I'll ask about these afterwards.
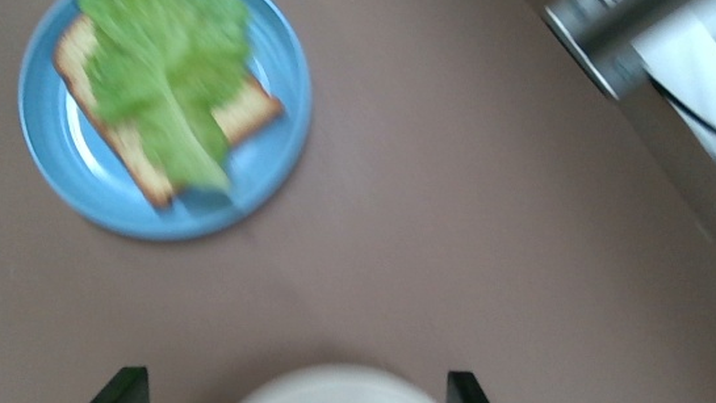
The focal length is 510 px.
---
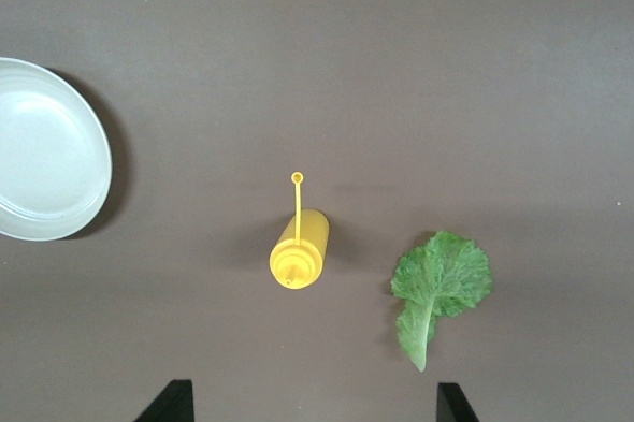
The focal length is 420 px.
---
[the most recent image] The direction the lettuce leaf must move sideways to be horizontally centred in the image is left.
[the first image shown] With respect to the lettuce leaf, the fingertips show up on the right side of the frame.
